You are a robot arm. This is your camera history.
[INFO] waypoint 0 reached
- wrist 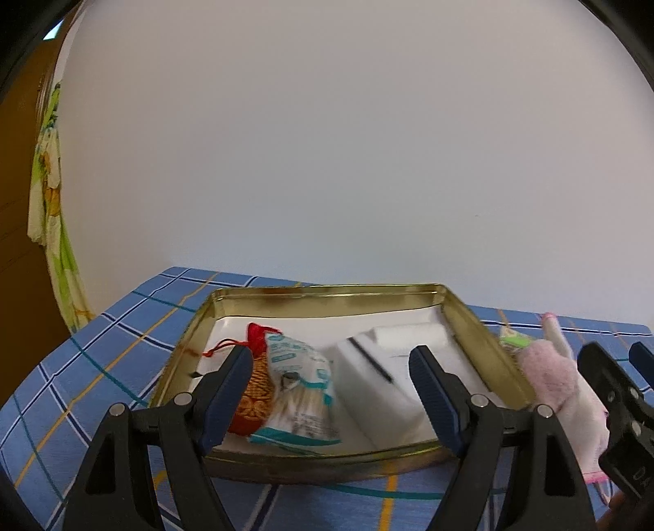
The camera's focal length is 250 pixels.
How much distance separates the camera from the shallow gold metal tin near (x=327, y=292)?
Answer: It's 285 millimeters away.
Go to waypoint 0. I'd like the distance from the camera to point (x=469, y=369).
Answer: Its depth is about 212 millimeters.
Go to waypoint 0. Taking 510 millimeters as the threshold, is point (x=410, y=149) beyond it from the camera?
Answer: no
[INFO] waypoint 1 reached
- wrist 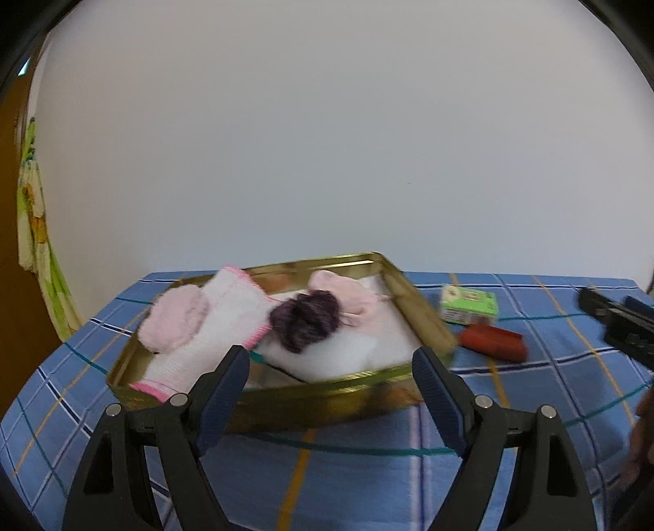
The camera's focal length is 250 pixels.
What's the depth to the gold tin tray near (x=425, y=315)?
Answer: About 203 millimeters.
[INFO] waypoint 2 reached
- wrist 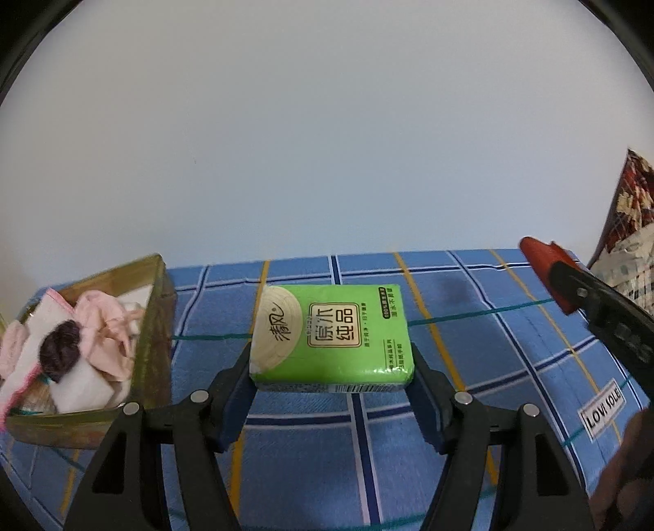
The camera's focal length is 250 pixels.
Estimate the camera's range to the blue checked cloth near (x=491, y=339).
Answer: The depth is 176 millimeters.
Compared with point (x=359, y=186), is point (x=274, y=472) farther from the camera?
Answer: no
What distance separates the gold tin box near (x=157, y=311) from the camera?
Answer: I'd estimate 162 millimeters.
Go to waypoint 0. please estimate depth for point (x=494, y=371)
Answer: 178 millimeters from the camera.
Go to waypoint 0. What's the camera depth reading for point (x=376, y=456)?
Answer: Approximately 108 millimeters.
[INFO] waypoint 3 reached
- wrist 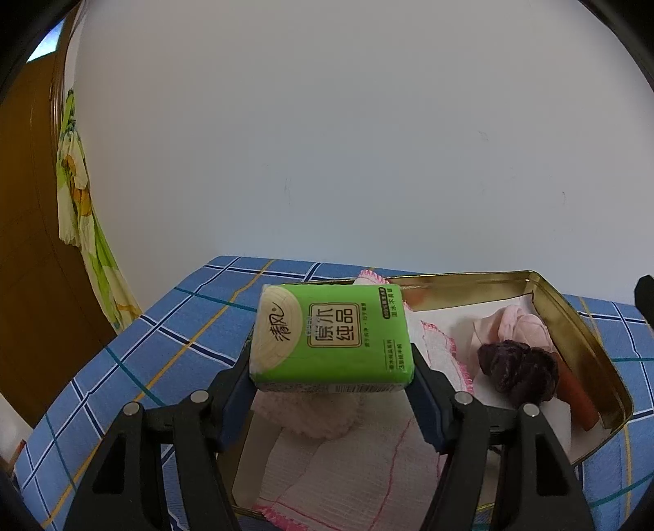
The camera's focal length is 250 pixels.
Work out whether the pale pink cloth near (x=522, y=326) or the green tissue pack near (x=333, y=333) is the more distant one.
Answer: The pale pink cloth is further.
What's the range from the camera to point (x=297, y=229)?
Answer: Looks like 346 millimeters.
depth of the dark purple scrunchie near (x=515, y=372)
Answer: About 105 millimeters from the camera.
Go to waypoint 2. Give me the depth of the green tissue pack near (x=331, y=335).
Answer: The camera is 94 millimeters from the green tissue pack near (x=331, y=335).
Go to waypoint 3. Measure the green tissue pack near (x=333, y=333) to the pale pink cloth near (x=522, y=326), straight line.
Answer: Looks like 147 millimeters.
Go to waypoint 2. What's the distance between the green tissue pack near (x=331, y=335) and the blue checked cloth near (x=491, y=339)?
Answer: My estimate is 163 millimeters.
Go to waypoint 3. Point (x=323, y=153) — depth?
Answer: Somewhere near 274 millimeters.
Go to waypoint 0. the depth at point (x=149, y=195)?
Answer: Depth: 391 millimeters.
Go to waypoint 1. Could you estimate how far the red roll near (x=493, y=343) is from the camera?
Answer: The red roll near (x=493, y=343) sits about 184 millimeters away.
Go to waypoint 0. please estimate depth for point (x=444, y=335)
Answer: The depth is 243 millimeters.
